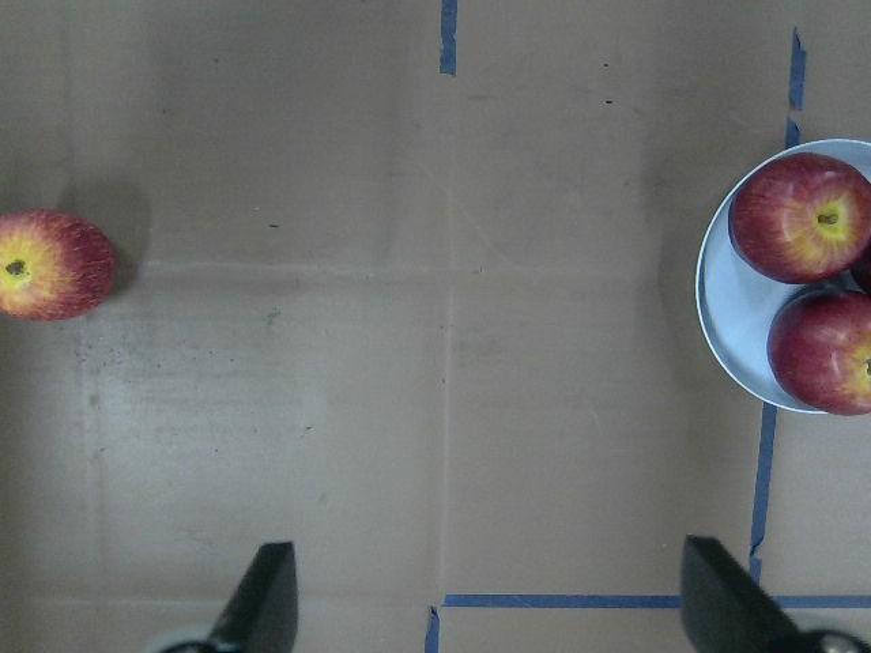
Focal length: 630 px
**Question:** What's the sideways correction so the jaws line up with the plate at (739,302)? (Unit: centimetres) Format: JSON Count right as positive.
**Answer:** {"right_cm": 19.4}

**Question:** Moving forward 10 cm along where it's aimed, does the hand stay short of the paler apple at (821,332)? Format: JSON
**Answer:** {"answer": true}

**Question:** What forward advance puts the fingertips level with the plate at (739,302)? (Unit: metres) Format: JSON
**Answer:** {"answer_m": 0.278}

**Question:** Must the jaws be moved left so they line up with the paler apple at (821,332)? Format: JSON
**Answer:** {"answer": false}

